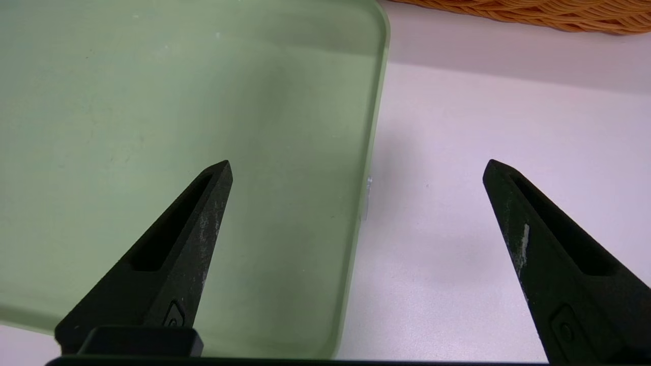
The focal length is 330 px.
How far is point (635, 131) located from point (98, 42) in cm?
39.3

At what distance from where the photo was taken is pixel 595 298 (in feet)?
0.214

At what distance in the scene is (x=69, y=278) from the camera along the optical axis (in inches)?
9.15

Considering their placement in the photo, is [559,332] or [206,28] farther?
[206,28]

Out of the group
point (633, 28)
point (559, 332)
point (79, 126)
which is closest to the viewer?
point (559, 332)

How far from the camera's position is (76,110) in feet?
0.814

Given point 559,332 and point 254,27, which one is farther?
point 254,27

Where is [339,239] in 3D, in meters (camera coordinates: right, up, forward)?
(0.008, -0.036, 0.223)

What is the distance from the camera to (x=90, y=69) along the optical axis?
25.2 cm

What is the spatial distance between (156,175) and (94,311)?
195mm

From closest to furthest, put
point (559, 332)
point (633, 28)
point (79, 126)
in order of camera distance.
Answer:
point (559, 332)
point (633, 28)
point (79, 126)

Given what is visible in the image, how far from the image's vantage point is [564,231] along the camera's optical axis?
84 mm

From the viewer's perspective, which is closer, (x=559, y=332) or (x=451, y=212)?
(x=559, y=332)

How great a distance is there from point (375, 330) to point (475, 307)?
6.6 centimetres

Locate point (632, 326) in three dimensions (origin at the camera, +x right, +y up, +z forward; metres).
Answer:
(0.056, -0.026, 0.060)

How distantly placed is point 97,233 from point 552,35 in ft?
1.159

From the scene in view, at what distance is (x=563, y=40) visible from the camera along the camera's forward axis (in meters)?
0.230

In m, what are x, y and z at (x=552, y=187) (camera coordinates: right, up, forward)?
(0.149, -0.001, 0.218)

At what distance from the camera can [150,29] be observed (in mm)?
252

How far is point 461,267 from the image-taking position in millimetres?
216

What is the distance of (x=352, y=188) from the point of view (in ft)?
0.741

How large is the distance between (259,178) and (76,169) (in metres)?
0.139

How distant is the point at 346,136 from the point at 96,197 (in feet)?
0.612
